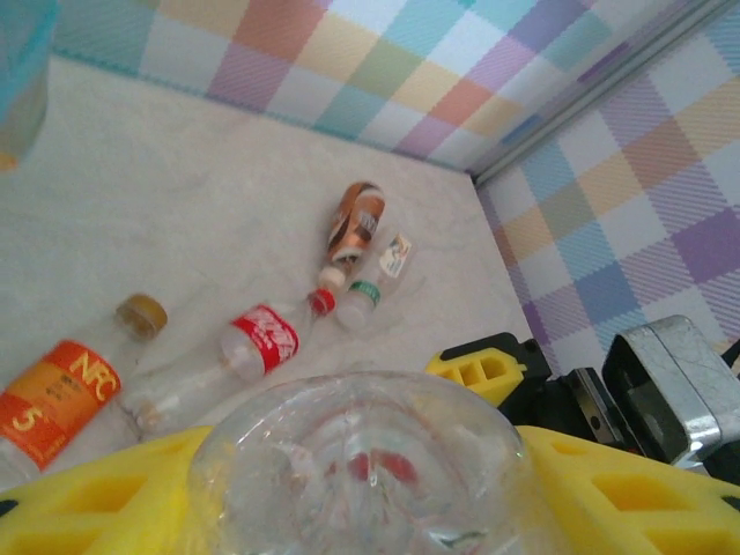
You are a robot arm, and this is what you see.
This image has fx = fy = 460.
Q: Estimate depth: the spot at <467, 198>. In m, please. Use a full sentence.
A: The distance between the lens and the spot at <467, 198> is 0.900 m.
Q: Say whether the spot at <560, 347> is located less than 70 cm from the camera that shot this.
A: No.
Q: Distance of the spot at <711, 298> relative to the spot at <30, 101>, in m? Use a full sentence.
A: Going straight from the spot at <30, 101> to the spot at <711, 298> covers 0.839 m.
